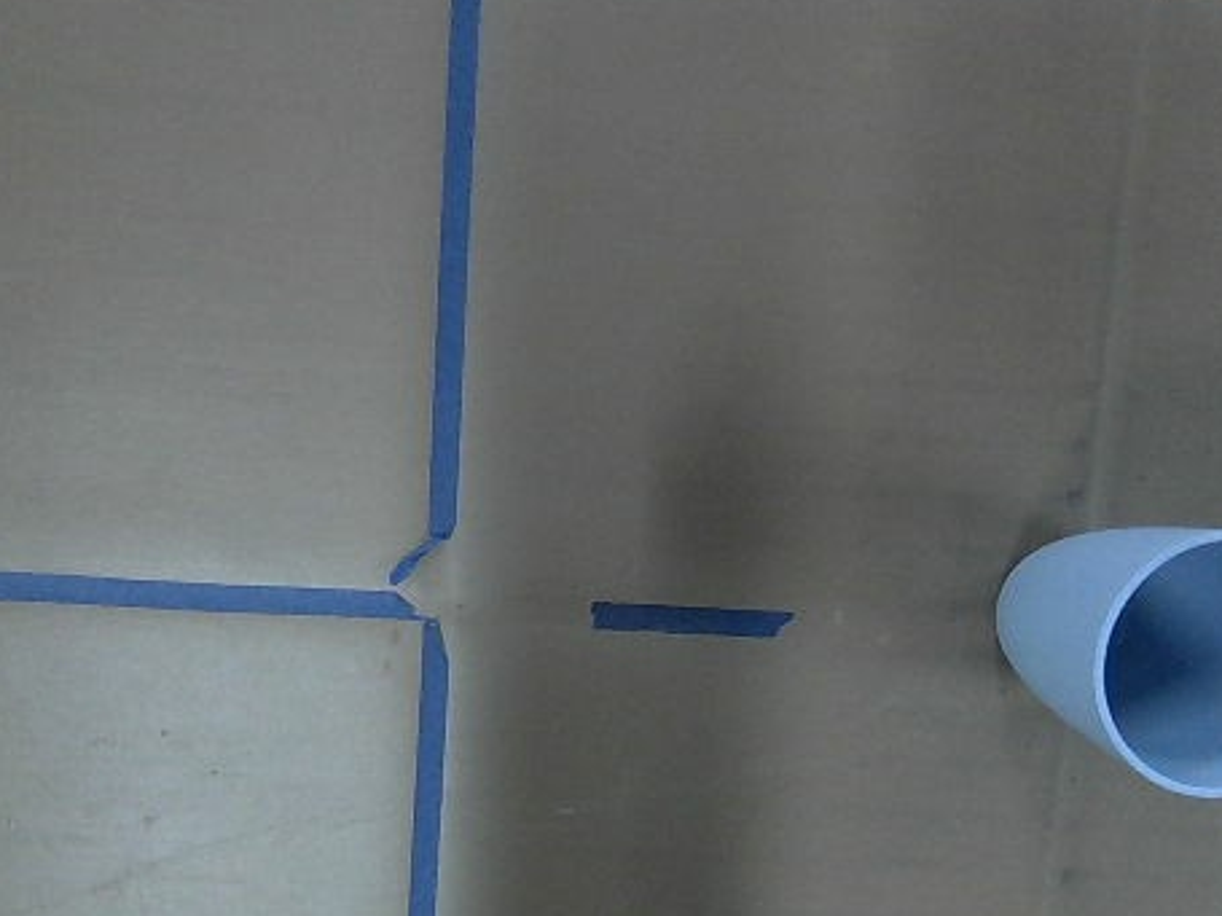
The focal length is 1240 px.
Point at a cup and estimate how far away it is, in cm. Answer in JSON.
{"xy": [1145, 635], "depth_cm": 45.7}
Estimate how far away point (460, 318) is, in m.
0.44
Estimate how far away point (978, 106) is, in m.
0.44
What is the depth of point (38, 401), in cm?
43.3
